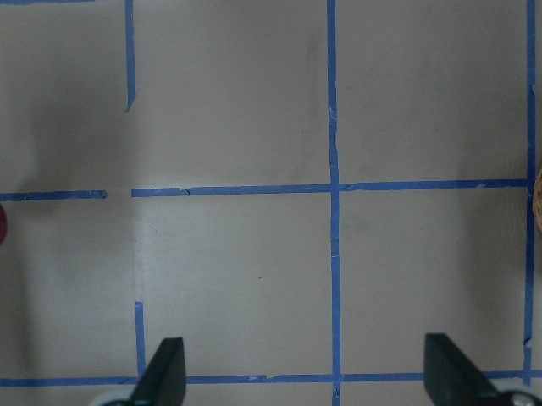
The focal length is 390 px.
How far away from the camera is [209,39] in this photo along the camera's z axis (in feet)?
1.550

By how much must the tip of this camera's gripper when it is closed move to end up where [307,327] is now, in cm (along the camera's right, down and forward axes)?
(3.2, 9.8, 33.1)

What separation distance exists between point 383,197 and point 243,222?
0.173 meters

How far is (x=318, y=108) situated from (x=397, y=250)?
19.9cm

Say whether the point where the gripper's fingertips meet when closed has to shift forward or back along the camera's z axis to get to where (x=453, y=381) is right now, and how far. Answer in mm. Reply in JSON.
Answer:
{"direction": "back", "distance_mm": 39}

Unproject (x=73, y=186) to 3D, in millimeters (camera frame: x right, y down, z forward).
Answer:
(-246, -20, 486)

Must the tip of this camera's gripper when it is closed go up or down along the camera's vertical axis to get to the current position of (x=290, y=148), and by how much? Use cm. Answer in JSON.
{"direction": "up", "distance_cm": 12.4}

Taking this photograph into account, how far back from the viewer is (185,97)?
1.565 ft

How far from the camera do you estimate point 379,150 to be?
1.562 ft

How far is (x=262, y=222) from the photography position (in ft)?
1.588

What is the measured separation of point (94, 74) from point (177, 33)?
0.369 ft

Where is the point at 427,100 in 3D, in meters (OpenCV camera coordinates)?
(0.185, -0.123, 0.472)

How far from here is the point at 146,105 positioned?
1.569 feet

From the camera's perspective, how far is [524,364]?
489 mm

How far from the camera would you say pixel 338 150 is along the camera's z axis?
477mm

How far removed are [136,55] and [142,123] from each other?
8.1 cm

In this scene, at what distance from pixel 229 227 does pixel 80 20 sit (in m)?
0.308

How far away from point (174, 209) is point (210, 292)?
112 millimetres

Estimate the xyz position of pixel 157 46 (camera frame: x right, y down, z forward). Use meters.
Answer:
(-0.138, -0.189, 0.474)

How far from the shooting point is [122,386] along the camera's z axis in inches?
19.66

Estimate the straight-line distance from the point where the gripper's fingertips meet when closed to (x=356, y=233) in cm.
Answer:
33.5

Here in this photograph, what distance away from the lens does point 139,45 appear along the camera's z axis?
47.4 cm
